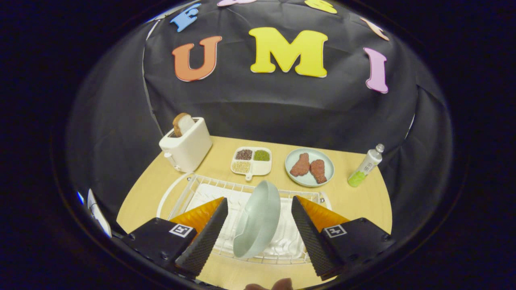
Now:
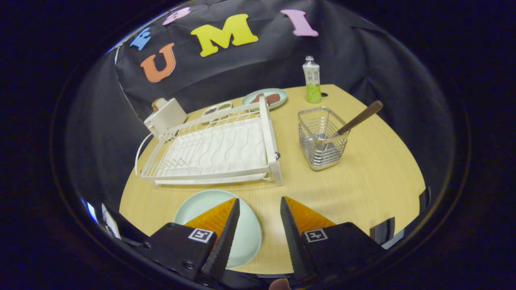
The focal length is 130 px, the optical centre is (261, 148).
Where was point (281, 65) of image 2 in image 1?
[334, 118]
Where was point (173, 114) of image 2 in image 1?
[198, 145]
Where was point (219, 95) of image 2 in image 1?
[254, 128]
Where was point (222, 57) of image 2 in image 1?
[275, 82]
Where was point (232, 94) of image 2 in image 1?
[270, 132]
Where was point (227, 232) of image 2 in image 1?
on the gripper
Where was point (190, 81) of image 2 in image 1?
[226, 98]
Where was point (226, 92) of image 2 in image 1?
[264, 127]
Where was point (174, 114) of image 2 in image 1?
[199, 146]
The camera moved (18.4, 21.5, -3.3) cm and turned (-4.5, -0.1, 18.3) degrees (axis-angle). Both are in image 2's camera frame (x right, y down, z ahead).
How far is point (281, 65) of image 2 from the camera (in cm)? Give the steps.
Match in image 1: (334, 118)
Lens distortion: too large to triangulate
Estimated depth ≈ 59.6 cm
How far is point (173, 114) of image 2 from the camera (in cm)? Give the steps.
Match in image 1: (198, 145)
Lens distortion: too large to triangulate
Estimated depth ≈ 51.0 cm
